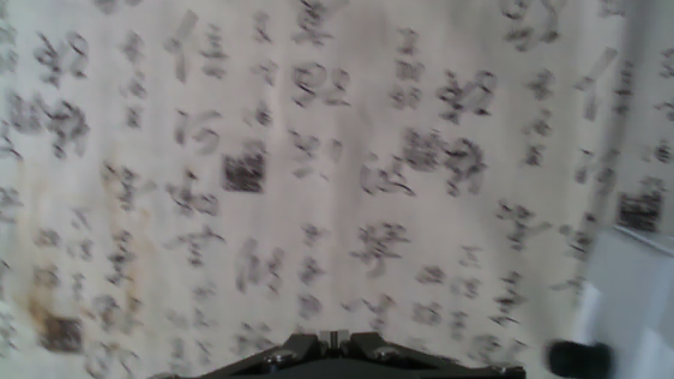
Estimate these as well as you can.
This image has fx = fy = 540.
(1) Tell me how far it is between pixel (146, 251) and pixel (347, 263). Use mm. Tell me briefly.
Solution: Somewhere around 159 millimetres.
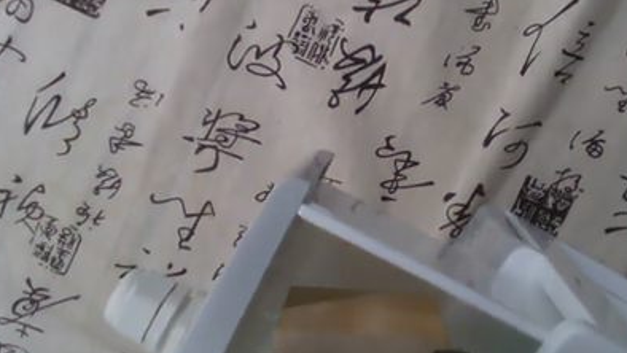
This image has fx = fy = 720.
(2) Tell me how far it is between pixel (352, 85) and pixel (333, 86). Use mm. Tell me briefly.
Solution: Somewhere around 11 millimetres.
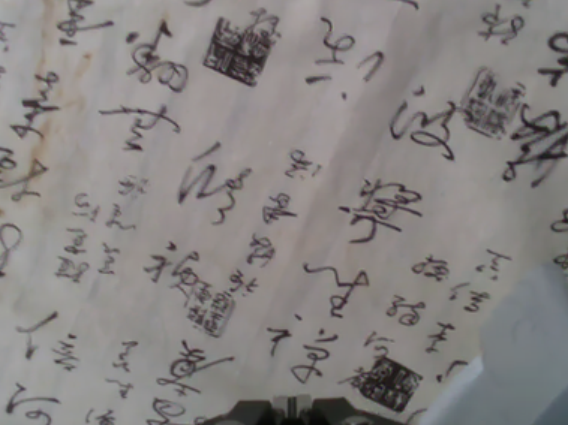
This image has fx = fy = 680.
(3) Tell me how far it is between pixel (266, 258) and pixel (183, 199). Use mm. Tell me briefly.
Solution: Somewhere around 59 millimetres.
